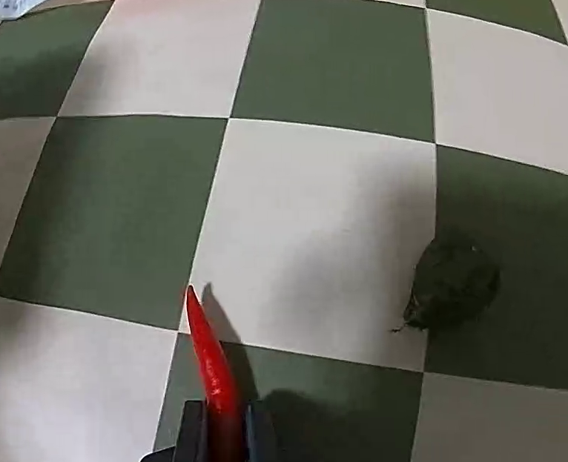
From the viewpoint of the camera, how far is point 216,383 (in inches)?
4.67

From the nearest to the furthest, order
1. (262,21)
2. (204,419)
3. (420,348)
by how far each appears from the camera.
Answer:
1. (204,419)
2. (420,348)
3. (262,21)

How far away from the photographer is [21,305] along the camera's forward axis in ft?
0.457

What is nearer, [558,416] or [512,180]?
[558,416]

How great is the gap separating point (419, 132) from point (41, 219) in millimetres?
142

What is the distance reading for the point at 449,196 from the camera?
0.152 metres

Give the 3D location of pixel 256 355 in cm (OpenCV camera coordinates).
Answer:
(-0.8, 3.7, 13.3)

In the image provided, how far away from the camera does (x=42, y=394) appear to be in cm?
12.6

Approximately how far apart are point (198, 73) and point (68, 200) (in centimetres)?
7.1

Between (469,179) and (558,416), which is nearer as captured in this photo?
(558,416)

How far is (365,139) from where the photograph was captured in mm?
161

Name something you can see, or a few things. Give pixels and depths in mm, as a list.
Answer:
- red chili pepper (219,388): 117 mm

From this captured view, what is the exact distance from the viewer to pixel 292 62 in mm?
175

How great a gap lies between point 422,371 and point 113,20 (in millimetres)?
198

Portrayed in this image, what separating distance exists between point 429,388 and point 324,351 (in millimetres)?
34

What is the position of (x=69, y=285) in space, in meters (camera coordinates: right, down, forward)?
(-0.072, 0.017, 0.141)

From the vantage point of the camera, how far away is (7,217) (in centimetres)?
15.4

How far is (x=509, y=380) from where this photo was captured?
5.01 inches
